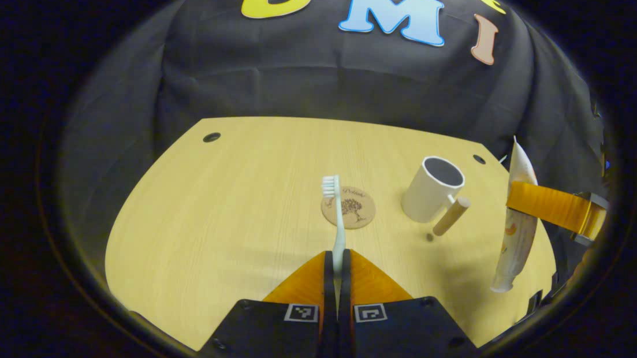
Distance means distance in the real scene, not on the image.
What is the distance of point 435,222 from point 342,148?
12.13 inches

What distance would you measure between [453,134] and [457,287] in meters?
0.859

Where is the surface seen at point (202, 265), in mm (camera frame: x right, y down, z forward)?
(-180, 146, 210)

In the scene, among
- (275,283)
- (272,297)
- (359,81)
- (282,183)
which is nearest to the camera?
(272,297)

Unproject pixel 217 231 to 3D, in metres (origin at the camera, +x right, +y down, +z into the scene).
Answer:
(-0.169, 0.096, 0.261)

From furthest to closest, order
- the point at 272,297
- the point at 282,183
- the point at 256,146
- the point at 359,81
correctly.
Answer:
the point at 359,81, the point at 256,146, the point at 282,183, the point at 272,297

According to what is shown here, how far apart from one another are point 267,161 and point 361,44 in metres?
0.621

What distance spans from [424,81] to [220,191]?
842 mm

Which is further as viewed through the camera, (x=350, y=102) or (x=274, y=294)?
(x=350, y=102)

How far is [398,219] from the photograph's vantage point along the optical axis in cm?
29.8

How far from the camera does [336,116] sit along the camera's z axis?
0.774m

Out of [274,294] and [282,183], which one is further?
[282,183]

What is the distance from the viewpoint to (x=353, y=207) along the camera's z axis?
0.314m

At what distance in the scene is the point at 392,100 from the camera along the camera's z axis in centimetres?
67.8

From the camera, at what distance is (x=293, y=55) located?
58.8cm

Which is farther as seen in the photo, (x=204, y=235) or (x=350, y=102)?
(x=350, y=102)

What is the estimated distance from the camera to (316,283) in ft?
0.314

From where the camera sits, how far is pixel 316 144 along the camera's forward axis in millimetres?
490

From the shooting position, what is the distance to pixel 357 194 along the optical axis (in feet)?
1.112

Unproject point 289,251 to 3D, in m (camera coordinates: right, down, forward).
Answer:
(-0.045, 0.118, 0.247)

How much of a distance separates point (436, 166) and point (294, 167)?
0.955ft

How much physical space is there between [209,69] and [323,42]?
548 mm

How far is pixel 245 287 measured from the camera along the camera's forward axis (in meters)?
0.197
